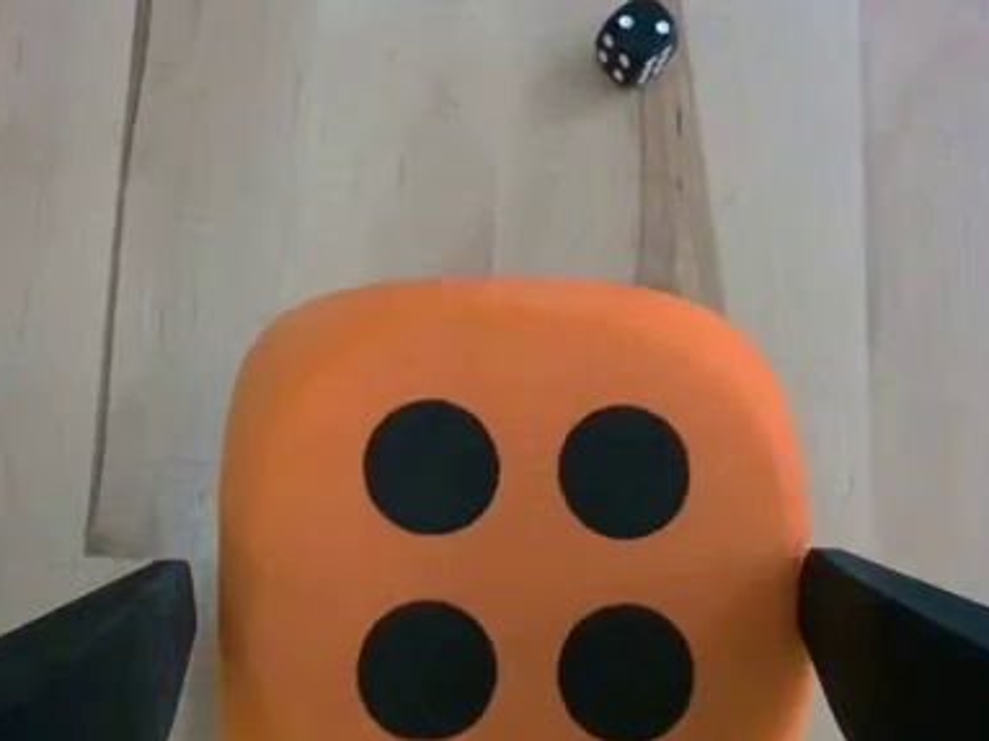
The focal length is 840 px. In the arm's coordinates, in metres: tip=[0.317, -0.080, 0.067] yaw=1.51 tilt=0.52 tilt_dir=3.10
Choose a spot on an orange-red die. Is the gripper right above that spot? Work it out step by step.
Orange-red die: pixel (512, 546)
Spot straight below the gripper: (517, 603)
Offset right in the image ≈ -0.001 m
Offset up in the image ≈ 0.007 m
Image right, in the arm's axes = (cos(yaw), sin(yaw)) = (cos(1.51), sin(1.51)) = (0.061, 0.998)
Image up, in the arm's axes = (-sin(yaw), cos(yaw)) = (-0.998, 0.061)
Move = offset right × image right + offset up × image up = -0.001 × (0.061, 0.998) + 0.007 × (-0.998, 0.061) = (-0.007, -0.001) m
Goal = tip + move = (0.317, -0.080) + (-0.007, -0.001) = (0.310, -0.081) m
Length of the move = √((-0.007)² + (-0.001)²) = 0.007 m
Lined up (within 0.02 m)? 0.007 < 0.02, so yes
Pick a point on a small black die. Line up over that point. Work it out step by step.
Small black die: pixel (633, 68)
Spot straight below the gripper: (517, 603)
Offset right in the image ≈ 0.034 m
Offset up in the image ≈ 0.121 m
Image right, in the arm's axes = (cos(yaw), sin(yaw)) = (cos(1.51), sin(1.51)) = (0.061, 0.998)
Image up, in the arm's axes = (-sin(yaw), cos(yaw)) = (-0.998, 0.061)
Move = offset right × image right + offset up × image up = 0.034 × (0.061, 0.998) + 0.121 × (-0.998, 0.061) = (-0.119, 0.041) m
Goal = tip + move = (0.317, -0.080) + (-0.119, 0.041) = (0.198, -0.039) m
Length of the move = √((-0.119)² + 0.041²) = 0.126 m
Lined up to begin with (within 0.02 m)? 0.126 ≥ 0.02, so no
